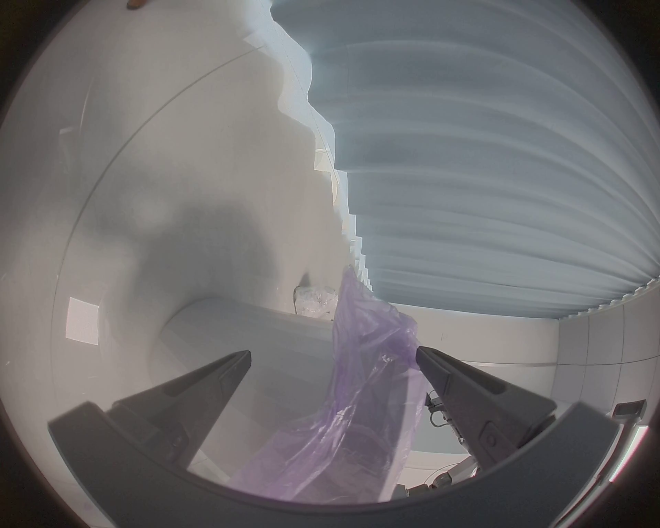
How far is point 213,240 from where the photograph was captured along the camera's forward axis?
0.702ft

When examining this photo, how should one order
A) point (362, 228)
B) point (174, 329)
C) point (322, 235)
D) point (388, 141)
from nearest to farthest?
point (174, 329)
point (388, 141)
point (322, 235)
point (362, 228)

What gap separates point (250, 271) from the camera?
0.290 meters

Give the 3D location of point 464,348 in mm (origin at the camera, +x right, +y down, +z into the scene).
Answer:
(1538, 958, 1644)

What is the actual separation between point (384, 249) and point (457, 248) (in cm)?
36.7

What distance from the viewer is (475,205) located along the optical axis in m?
0.485

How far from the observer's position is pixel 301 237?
1.464 feet

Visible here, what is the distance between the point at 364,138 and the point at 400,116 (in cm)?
10.9

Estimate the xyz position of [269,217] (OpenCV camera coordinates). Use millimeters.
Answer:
(-114, -89, 319)

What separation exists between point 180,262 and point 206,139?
0.157 metres

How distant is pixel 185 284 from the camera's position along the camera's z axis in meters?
0.181

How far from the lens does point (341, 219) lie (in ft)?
2.353

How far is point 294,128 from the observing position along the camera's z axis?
1.086 feet

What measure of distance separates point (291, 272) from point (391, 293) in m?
1.497

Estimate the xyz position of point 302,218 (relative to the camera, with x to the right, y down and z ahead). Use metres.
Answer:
(-0.070, -0.115, 0.435)

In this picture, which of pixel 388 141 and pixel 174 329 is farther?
pixel 388 141

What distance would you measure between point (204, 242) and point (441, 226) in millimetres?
763

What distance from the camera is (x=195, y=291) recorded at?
7.68 inches

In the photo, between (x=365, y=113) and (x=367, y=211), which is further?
(x=367, y=211)

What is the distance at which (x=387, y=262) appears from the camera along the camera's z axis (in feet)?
3.482

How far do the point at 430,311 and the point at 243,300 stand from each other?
83.72 inches

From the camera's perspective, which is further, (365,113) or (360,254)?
(360,254)

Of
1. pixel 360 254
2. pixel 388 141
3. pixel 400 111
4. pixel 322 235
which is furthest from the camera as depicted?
pixel 360 254
